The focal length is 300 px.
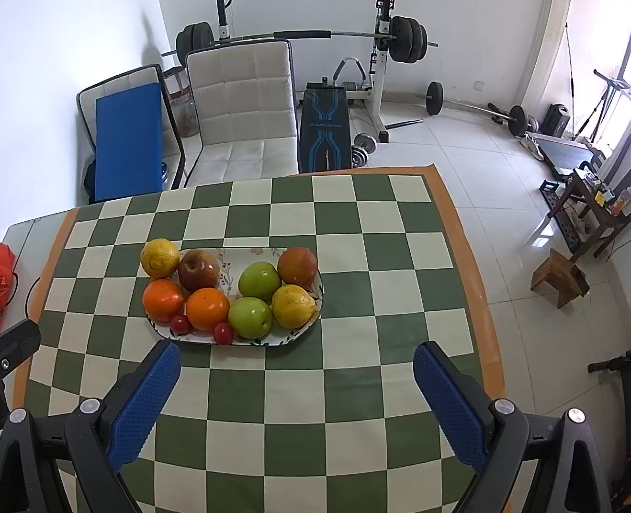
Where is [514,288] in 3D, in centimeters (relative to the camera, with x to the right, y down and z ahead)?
(101.0, 15.7, 124.1)

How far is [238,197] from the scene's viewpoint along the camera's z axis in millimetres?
542

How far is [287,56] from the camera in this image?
86.1 cm

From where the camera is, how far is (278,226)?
1.654 feet

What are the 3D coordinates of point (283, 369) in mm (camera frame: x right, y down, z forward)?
(-42, 152, 376)

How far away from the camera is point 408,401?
352mm

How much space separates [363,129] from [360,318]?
180.0 centimetres

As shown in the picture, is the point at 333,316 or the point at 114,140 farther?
the point at 114,140

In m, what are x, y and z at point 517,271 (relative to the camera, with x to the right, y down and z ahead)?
(1.070, 0.076, 1.294)

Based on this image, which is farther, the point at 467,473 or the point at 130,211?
the point at 130,211

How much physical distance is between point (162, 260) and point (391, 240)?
0.366m

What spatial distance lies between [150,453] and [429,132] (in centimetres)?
226.0

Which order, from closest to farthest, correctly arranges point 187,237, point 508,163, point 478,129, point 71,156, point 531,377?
point 187,237 → point 71,156 → point 531,377 → point 508,163 → point 478,129

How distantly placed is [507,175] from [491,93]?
95.3cm

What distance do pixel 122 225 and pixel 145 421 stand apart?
56.3 centimetres

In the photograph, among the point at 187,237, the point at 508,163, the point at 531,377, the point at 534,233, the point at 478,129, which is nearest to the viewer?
the point at 187,237

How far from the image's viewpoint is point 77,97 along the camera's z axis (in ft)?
2.562

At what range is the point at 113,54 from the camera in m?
0.952

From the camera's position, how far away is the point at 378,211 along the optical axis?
20.70 inches

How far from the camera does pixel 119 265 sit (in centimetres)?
45.8

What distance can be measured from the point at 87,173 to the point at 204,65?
0.655 m

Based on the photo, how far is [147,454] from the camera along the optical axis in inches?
11.53

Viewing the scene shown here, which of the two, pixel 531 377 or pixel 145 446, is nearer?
pixel 145 446
